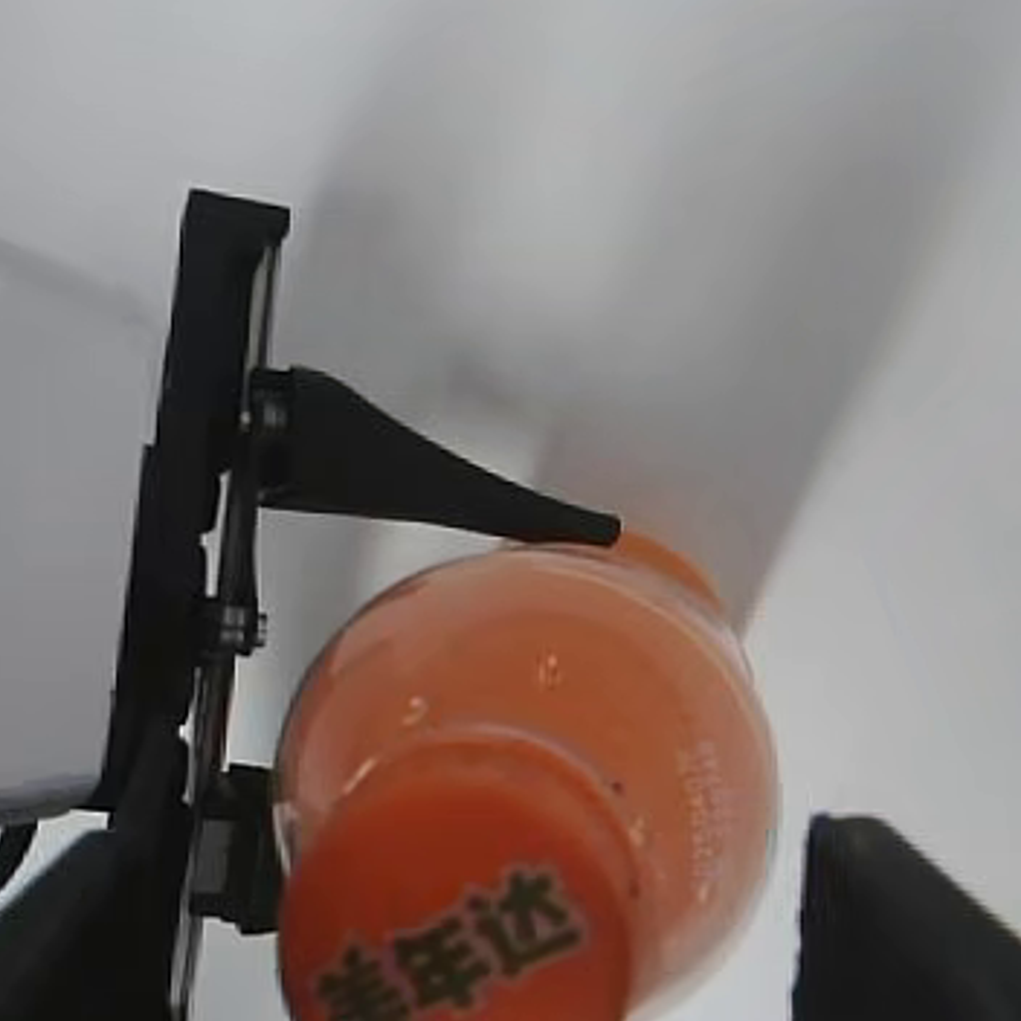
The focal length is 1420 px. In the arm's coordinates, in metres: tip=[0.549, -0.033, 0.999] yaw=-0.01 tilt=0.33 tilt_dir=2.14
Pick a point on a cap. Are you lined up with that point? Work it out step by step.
Cap: pixel (456, 970)
Spot straight below the gripper: (480, 936)
Offset right in the picture ≈ 0.000 m
Offset up in the picture ≈ 0.001 m
Picture right, in the arm's axes = (cos(yaw), sin(yaw)) = (cos(-0.01), sin(-0.01)) = (1.000, -0.010)
Picture up, in the arm's axes = (-sin(yaw), cos(yaw)) = (0.010, 1.000)
Move = offset right × picture right + offset up × picture up = 0.000 × (1.000, -0.010) + 0.001 × (0.010, 1.000) = (0.000, 0.001) m
Goal = tip + move = (0.549, -0.033) + (0.000, 0.001) = (0.549, -0.032) m
Distance to move = √(0.000² + 0.001²) = 0.001 m
Lined up (within 0.02 m)? 0.001 < 0.02, so yes
